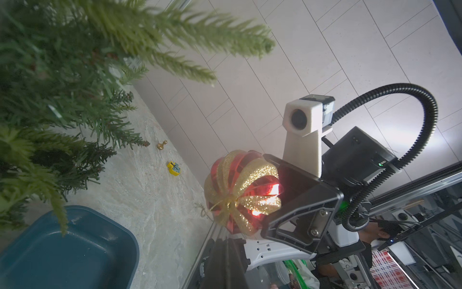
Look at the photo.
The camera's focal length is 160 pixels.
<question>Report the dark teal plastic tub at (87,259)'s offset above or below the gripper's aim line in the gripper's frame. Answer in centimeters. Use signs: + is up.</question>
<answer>-20</answer>
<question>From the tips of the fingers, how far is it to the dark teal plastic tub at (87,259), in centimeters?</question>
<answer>34</answer>
